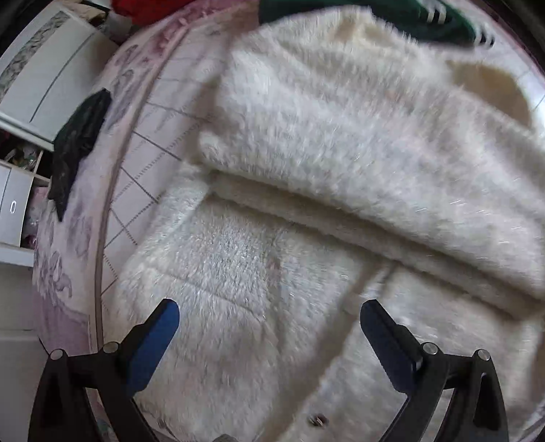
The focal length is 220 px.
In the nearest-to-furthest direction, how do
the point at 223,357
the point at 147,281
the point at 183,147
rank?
the point at 223,357, the point at 147,281, the point at 183,147

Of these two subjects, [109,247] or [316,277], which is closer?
[316,277]

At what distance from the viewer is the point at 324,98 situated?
0.19 meters

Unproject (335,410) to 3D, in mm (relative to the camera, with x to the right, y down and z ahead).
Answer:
(53, 152, 126)

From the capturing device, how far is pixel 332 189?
171 millimetres

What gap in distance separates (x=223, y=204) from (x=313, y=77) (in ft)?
0.56

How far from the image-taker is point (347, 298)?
5.87 inches

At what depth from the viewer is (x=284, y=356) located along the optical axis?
15.1cm

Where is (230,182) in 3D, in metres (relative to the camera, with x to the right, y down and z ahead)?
(-0.039, -0.036, 0.202)

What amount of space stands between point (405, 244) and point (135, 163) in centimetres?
33.8

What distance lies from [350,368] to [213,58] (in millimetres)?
430

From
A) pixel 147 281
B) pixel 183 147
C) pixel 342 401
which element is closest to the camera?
pixel 342 401

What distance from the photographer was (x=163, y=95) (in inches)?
11.56

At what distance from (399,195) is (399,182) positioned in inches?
0.43

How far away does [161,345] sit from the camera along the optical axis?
0.08m

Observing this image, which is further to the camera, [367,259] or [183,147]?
[183,147]

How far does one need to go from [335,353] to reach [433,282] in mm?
92

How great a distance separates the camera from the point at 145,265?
8.35 inches

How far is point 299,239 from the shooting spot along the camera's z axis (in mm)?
171

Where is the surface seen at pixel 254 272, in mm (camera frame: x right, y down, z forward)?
(-15, 42, 176)

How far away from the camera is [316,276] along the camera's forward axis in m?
0.16

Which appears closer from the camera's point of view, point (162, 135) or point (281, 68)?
point (281, 68)

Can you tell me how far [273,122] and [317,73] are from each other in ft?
0.28
